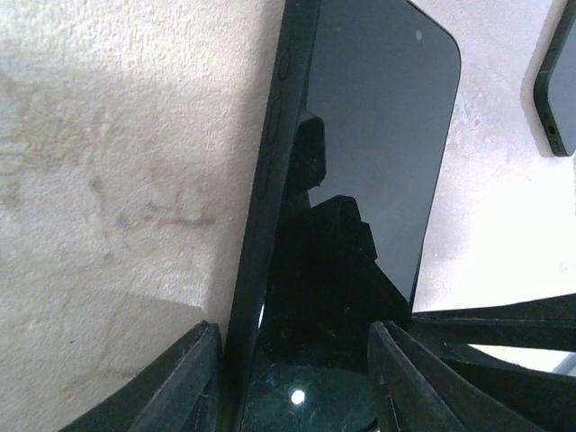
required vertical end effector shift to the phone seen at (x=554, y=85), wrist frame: Up: 52 mm
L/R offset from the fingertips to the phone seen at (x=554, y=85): Right: 163 mm
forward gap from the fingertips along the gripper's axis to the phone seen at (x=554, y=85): 161 mm
